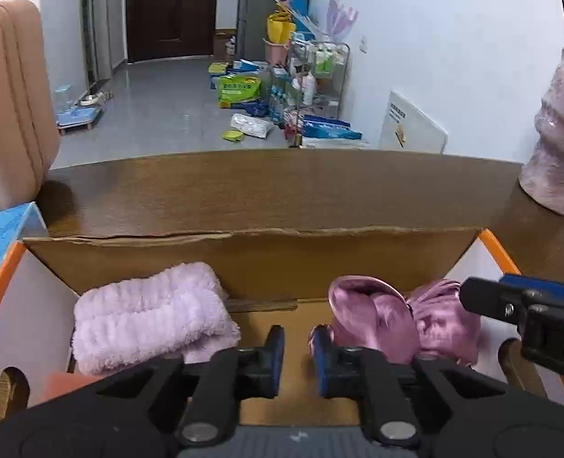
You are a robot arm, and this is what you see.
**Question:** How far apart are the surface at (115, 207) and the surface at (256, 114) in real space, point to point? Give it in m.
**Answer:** approximately 2.207 m

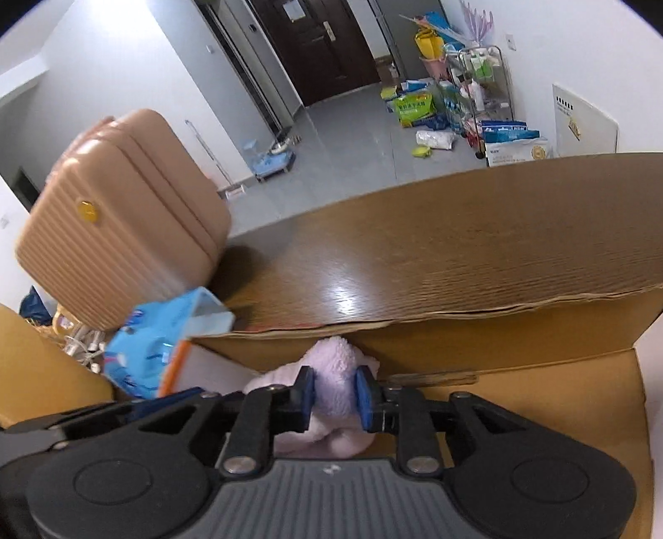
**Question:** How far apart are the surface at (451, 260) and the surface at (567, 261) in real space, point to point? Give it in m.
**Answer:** approximately 0.104 m

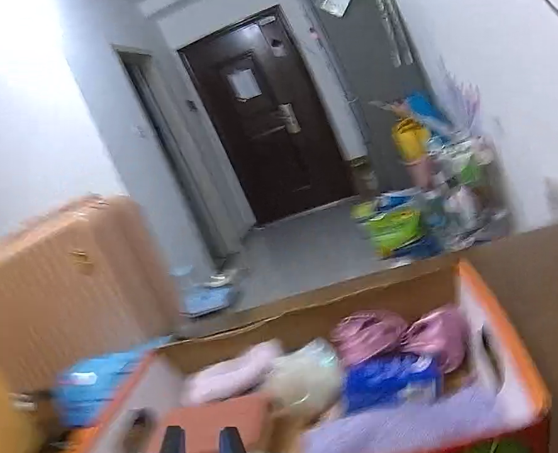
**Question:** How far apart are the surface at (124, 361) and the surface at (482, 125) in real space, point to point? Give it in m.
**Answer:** approximately 1.931 m

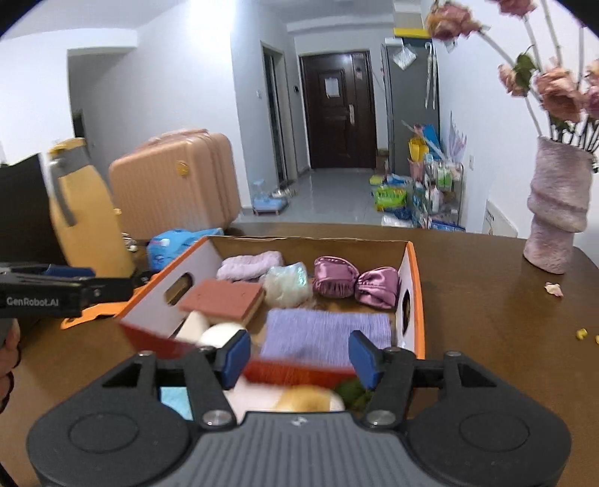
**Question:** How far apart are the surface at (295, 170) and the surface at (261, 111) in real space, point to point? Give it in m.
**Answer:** approximately 1.228 m

